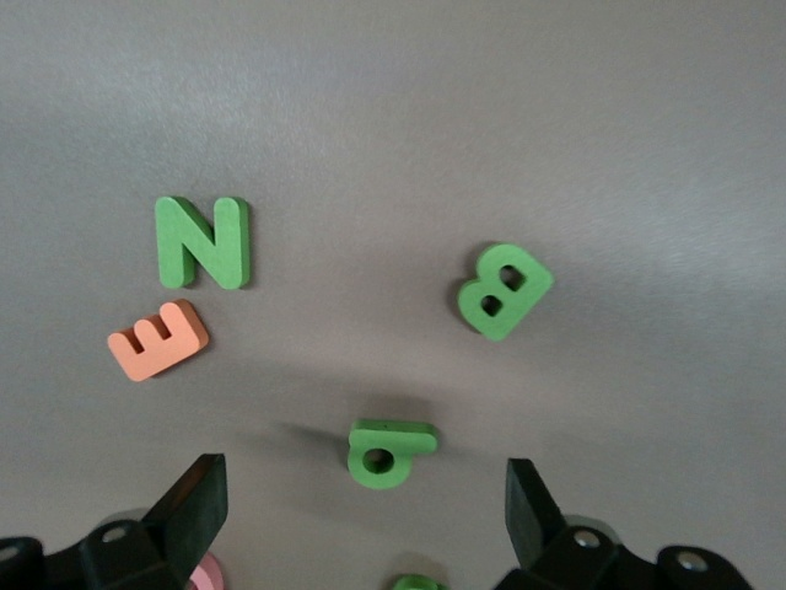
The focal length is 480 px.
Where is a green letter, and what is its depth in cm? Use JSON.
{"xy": [187, 240], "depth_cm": 16.3}
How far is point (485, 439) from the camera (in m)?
0.184
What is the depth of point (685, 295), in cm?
17.2
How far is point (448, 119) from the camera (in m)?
0.161
